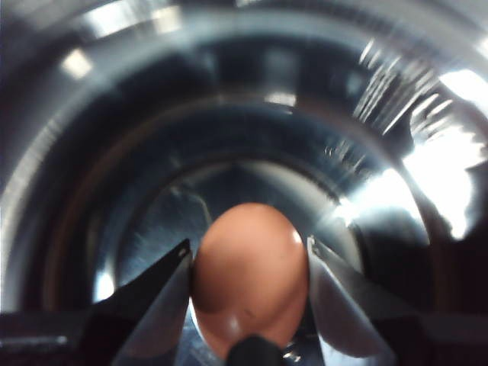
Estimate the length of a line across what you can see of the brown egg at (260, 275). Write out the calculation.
Real size ≈ 4.1 cm
Edges: (192, 288), (307, 267)
Apparent size = √((307 − 192)² + (288 − 267)²) = 117 px
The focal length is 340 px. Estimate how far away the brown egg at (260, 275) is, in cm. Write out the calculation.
Distance from the camera = focal length × real size ÷ apparent size = 340 × 4.1 ÷ 117 = 11.9 cm
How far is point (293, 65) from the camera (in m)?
0.152
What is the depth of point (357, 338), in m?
0.085
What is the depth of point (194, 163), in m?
0.195
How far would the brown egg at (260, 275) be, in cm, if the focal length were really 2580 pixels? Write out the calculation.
Distance from the camera = focal length × real size ÷ apparent size = 2580 × 4.1 ÷ 117 = 90.4 cm
